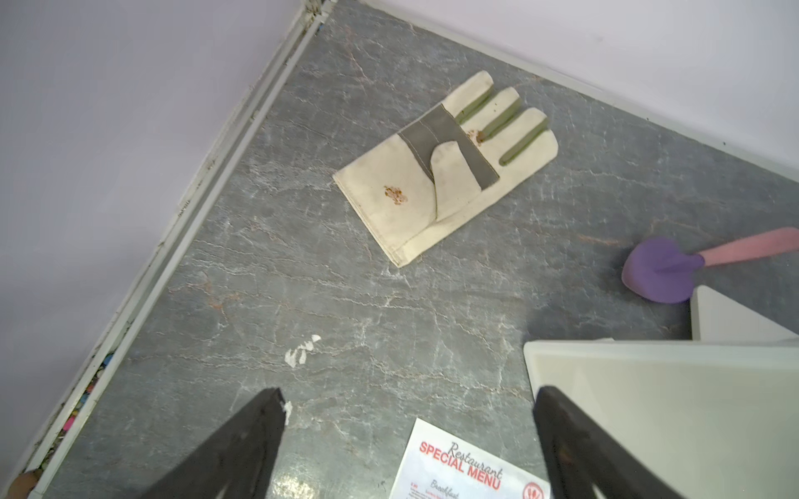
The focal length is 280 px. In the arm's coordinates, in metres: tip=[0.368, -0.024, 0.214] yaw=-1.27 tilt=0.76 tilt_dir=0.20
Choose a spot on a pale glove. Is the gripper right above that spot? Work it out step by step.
Pale glove: pixel (432, 181)
Going straight down, the gripper lands at: (383, 357)
Offset right in the picture: about 0.054 m
Offset up in the picture: about 0.185 m
Picture right, in the arm's axes = (cos(yaw), sin(yaw)) = (cos(-1.27), sin(-1.27)) = (0.296, -0.955)
Picture up, in the arm's axes = (-sin(yaw), cos(yaw)) = (0.955, 0.296)
Move = offset right * picture right + offset up * picture up = 0.054 * (0.296, -0.955) + 0.185 * (0.955, 0.296) = (0.193, 0.003) m
Goal = tip + move = (0.368, -0.024) + (0.193, 0.003) = (0.561, -0.021) m
Length of the move = sqrt(0.193^2 + 0.003^2) = 0.193 m
Lined up (within 0.02 m)? 0.193 >= 0.02, so no
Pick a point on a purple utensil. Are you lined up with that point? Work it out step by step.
Purple utensil: pixel (656, 272)
Going straight down, the gripper lands at: (383, 357)
Offset right in the picture: about 0.309 m
Offset up in the picture: about 0.083 m
Picture right, in the arm's axes = (cos(yaw), sin(yaw)) = (cos(-1.27), sin(-1.27)) = (0.296, -0.955)
Picture up, in the arm's axes = (-sin(yaw), cos(yaw)) = (0.955, 0.296)
Move = offset right * picture right + offset up * picture up = 0.309 * (0.296, -0.955) + 0.083 * (0.955, 0.296) = (0.171, -0.271) m
Goal = tip + move = (0.368, -0.024) + (0.171, -0.271) = (0.539, -0.295) m
Length of the move = sqrt(0.171^2 + (-0.271)^2) = 0.320 m
Lined up (within 0.02 m)? 0.320 >= 0.02, so no
